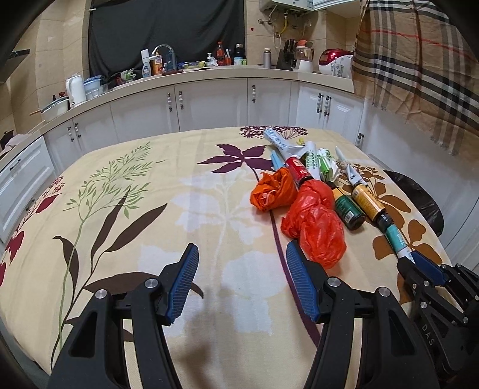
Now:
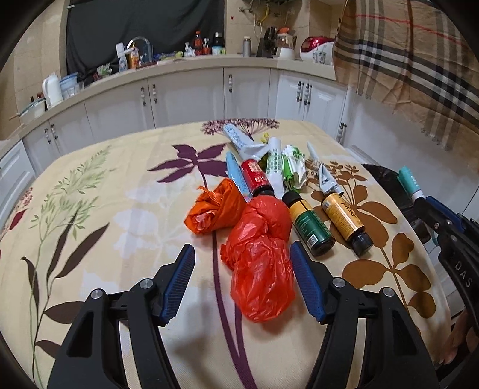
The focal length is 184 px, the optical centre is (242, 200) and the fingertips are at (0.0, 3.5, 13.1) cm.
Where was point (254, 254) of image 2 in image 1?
[316, 215]
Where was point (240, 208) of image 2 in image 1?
[293, 191]
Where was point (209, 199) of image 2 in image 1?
[270, 181]
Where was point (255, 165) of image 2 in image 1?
[298, 162]
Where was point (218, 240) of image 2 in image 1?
[275, 216]
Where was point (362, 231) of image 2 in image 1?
[384, 212]
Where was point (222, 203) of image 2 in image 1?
[281, 185]
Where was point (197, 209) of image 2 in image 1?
[260, 190]
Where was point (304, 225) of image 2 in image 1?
[342, 205]
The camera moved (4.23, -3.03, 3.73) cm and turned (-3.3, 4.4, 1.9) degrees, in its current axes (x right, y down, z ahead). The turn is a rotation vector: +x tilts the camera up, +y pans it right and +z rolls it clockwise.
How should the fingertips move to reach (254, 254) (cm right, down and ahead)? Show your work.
In image 1: (316, 215)
Lens distortion: small
Without the rotation = (316, 215) rotated by (3.3, -4.4, -1.9) degrees = (300, 202)
Disparity in y = 202 - 254 = -52 px
Pixels from centre = 202 - 200 = 2 px
Depth = (focal length · move down - pixels from centre · move ahead) / disparity = (184 · (-3.03) - 2 · 3.73) / (-52) = (-557.52 - 7.46) / (-52) = -564.98 / (-52) = 10.9 cm
Right of the camera = (x - centre x) · depth / focal length = (254 - 242) · 10.9 / 184 = 0.7 cm
Down from the camera = (y - centre y) · depth / focal length = (254 - 200) · 10.9 / 184 = 3.2 cm
From the fingertips = (right, down, depth) - fingertips = (0.7, 3.2, 10.9) - (0.0, 3.5, 13.1) = (0.7, -0.3, -2.2) cm
Between the fingers? yes
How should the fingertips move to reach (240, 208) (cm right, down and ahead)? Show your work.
In image 1: (293, 191)
Lens distortion: small
Without the rotation = (293, 191) rotated by (3.3, -4.4, -1.9) degrees = (278, 179)
Disparity in x = 278 - 240 = 38 px
Pixels from centre = 278 - 242 = 36 px
Depth = (focal length · move right - pixels from centre · move ahead) / disparity = (184 · 4.23 - 36 · 3.73) / 38 = (778.32 - 134.28) / 38 = 644.04 / 38 = 16.9 cm
Right of the camera = (x - centre x) · depth / focal length = (240 - 242) · 16.9 / 184 = -0.2 cm
Down from the camera = (y - centre y) · depth / focal length = (208 - 200) · 16.9 / 184 = 0.7 cm
From the fingertips = (right, down, depth) - fingertips = (-0.2, 0.7, 16.9) - (0.0, 3.5, 13.1) = (-0.2, -2.8, 3.8) cm
Between the fingers? no
